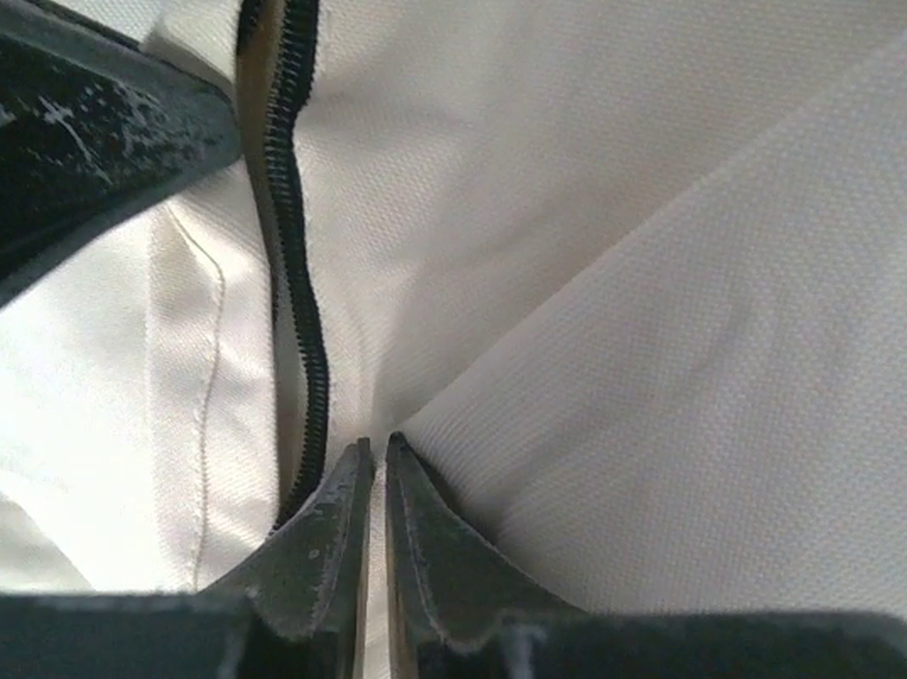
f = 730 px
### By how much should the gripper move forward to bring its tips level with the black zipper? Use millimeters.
43 millimeters in the pointing direction.

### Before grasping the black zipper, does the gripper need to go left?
Yes

